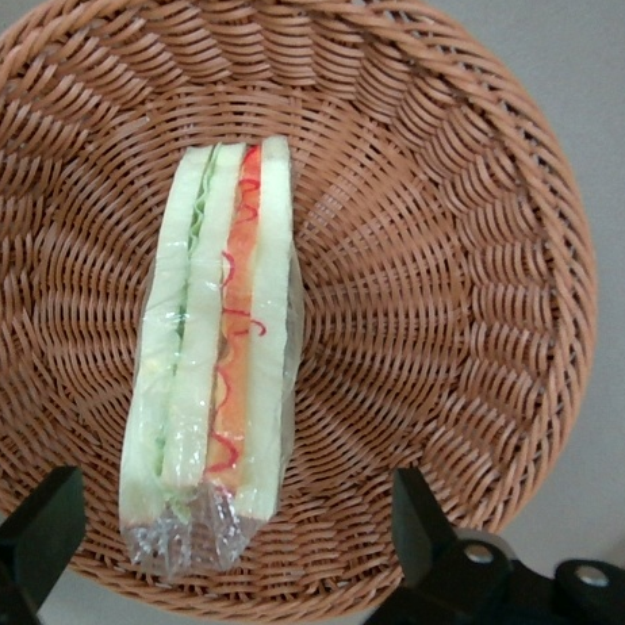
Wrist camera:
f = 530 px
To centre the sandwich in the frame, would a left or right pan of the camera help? left
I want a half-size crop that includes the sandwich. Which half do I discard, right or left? right
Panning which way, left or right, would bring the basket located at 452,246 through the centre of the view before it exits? right
